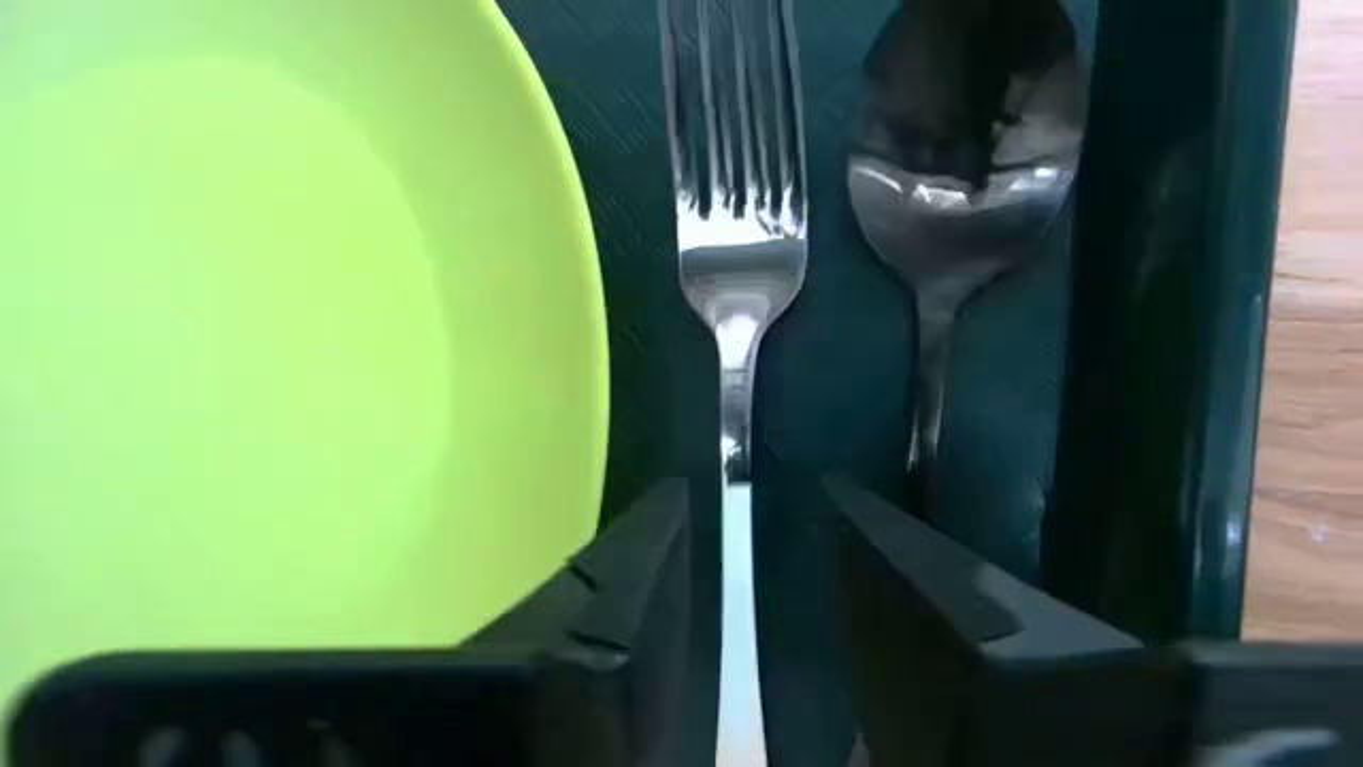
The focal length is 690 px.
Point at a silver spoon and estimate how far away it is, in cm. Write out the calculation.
Position in the image: (953, 226)
Opposite edges: (847, 186), (1008, 271)
Span in the image = √((1008 − 847)² + (271 − 186)²) = 182 px
True span ≈ 3.2 cm
Depth = focal length × true span ÷ span in the image = 690 × 3.2 ÷ 182 = 12.1 cm
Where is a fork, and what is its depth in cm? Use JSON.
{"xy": [731, 60], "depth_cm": 13.4}
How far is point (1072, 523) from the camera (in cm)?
11.8
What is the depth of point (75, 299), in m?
0.166
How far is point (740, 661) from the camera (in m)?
0.124
